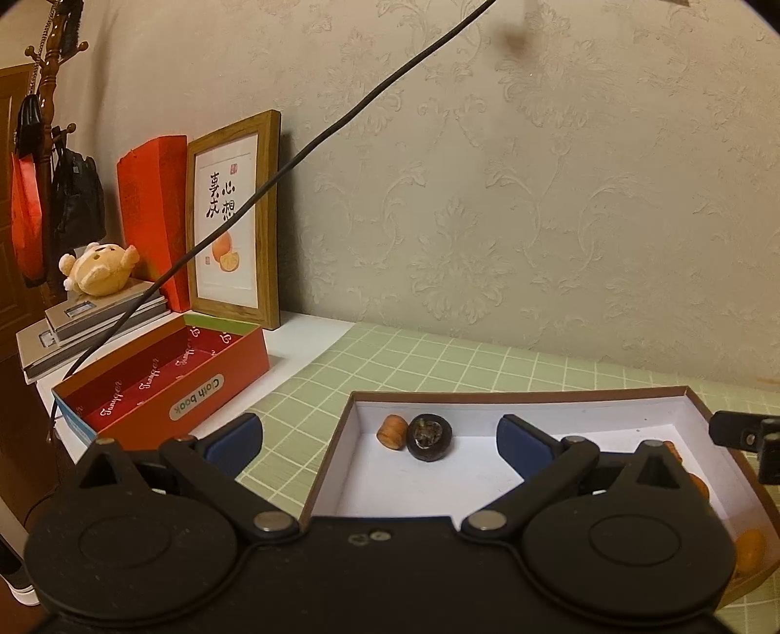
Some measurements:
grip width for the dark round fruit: 3.7cm
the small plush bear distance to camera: 56.0cm
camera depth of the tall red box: 59.6cm
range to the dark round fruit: 27.6cm
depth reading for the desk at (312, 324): 56.7cm
